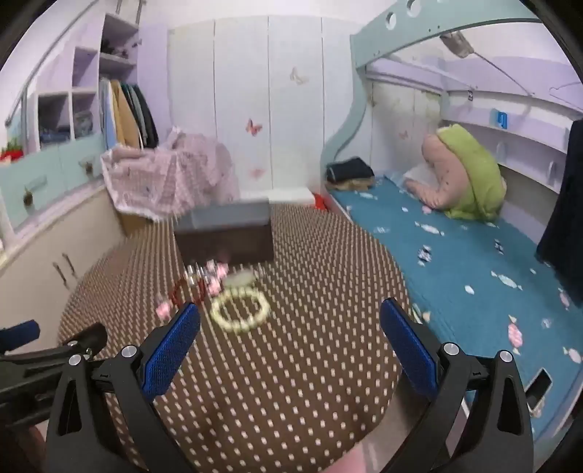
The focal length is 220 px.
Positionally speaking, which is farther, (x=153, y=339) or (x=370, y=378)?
(x=370, y=378)

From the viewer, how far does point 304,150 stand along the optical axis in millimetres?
1249

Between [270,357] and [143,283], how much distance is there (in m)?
0.28

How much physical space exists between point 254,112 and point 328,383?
1.28 metres

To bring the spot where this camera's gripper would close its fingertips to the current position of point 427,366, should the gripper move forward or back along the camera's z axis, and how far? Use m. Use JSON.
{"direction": "back", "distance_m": 0.071}

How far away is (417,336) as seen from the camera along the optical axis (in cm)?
7.2

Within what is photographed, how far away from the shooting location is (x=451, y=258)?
46.8 cm

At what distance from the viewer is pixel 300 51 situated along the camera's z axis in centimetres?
92.7

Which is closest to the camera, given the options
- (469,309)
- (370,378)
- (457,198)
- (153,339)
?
(153,339)

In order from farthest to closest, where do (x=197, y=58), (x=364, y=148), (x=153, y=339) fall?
(x=364, y=148) → (x=197, y=58) → (x=153, y=339)

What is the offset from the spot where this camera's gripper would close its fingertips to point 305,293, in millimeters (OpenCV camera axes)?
(28, 47, 235)

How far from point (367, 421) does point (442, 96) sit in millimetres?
1701

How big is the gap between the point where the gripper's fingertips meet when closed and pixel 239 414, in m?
0.14

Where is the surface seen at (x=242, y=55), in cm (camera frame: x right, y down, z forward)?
(-25.0, -103.2, 91.0)

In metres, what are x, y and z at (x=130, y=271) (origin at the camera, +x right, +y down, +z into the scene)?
(-0.332, 0.062, 0.392)

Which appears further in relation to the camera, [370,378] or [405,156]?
[405,156]

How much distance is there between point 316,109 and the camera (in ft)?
3.70

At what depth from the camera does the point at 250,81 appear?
1004mm

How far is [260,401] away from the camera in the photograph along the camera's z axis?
0.18 m

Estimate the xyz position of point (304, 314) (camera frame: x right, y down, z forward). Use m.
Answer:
(0.024, 0.106, 0.320)

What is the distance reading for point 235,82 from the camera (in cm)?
99.5

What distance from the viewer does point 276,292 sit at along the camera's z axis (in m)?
0.36

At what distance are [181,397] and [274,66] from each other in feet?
4.57

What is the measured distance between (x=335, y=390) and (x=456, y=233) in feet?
2.13

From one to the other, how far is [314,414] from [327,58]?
4.820 ft

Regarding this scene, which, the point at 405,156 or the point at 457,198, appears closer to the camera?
the point at 457,198

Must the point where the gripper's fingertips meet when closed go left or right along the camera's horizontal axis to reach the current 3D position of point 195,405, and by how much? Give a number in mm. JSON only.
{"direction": "left", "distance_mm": 93}
